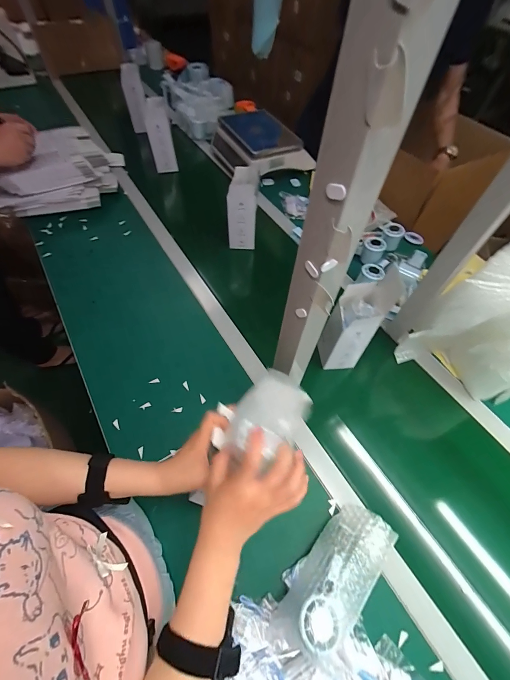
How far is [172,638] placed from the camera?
11.15 inches

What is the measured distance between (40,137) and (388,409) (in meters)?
1.287

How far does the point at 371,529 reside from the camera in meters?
0.435

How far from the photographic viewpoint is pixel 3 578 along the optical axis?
7.15 inches

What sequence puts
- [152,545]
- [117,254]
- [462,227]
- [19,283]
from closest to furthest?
[152,545], [462,227], [117,254], [19,283]

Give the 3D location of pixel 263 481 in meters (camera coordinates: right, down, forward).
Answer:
(0.008, 0.149, 0.315)

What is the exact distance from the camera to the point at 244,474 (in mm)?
314

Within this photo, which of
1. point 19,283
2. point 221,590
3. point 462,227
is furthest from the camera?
point 19,283

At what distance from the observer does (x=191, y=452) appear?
1.234ft

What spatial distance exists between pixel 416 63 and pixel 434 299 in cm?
48.6

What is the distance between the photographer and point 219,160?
117.9 centimetres

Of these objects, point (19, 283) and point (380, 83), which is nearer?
point (380, 83)

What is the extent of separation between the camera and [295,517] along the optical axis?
520 mm

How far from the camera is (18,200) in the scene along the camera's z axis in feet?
2.630

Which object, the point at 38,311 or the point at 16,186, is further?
the point at 38,311

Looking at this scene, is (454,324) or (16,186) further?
(16,186)

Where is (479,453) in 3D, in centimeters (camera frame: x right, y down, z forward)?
(55.1, 27.8, 73.4)

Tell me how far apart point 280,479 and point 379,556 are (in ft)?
0.783

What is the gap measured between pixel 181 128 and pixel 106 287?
2.688 ft

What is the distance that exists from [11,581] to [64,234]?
91.2cm

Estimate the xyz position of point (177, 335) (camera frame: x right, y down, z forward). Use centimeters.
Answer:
(-24.6, -1.4, 95.6)

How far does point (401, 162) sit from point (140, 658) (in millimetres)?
1055

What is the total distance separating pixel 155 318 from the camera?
91.7cm
